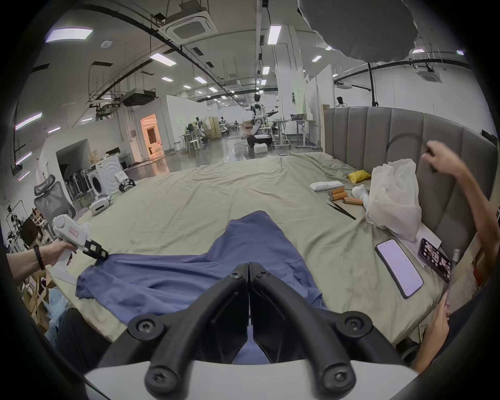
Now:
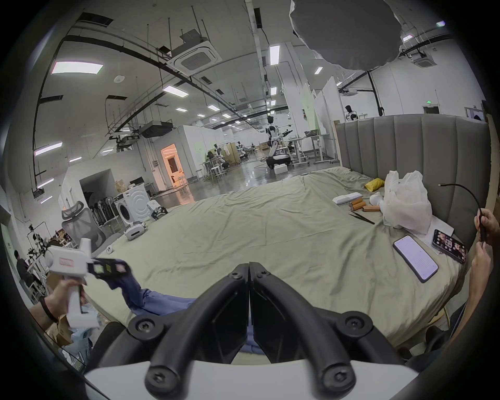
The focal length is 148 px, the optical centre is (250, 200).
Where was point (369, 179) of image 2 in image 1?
[353, 170]
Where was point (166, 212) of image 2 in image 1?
[133, 185]
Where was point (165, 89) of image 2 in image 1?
[152, 56]
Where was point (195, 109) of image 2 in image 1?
[182, 79]
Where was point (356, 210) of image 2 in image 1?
[336, 200]
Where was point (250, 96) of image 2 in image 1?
[241, 72]
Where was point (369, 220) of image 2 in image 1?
[349, 214]
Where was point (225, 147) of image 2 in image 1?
[207, 121]
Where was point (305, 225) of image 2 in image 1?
[275, 210]
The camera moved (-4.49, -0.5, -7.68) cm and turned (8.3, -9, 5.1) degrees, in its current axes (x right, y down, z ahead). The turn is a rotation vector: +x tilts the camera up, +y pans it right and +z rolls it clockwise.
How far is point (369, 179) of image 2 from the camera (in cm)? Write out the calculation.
In image 1: (353, 170)
Lens distortion: too large to triangulate
Depth by eye ~ 64.7 cm
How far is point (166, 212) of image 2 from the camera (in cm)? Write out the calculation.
In image 1: (133, 185)
Lens distortion: too large to triangulate
Depth by eye ~ 125.5 cm
